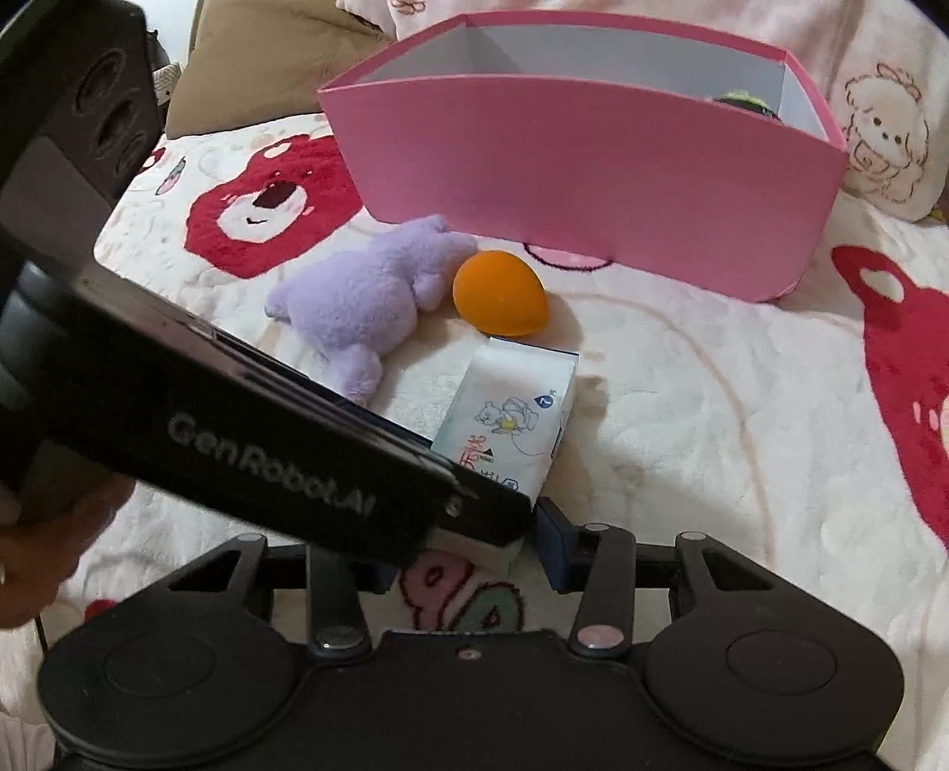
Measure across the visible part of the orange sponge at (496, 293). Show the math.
Actual span ≈ 4.3 cm
Opposite edges: (453, 293), (545, 293)
Apparent span = 545 - 453 = 92 px
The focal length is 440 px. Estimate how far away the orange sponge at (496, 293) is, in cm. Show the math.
Distance = focal length × actual span / apparent span = 440 × 4.3 / 92 = 20.6 cm
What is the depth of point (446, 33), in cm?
27.4
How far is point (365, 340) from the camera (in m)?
0.20
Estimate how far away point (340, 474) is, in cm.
6.3
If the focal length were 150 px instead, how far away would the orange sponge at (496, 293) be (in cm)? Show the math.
Distance = focal length × actual span / apparent span = 150 × 4.3 / 92 = 7.0 cm
